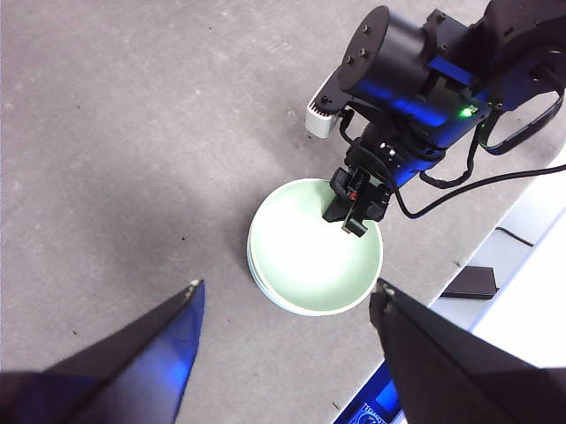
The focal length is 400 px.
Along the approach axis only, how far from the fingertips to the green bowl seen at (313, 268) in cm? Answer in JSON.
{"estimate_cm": 28.5}
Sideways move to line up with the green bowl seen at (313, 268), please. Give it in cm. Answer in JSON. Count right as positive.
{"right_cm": 2.7}
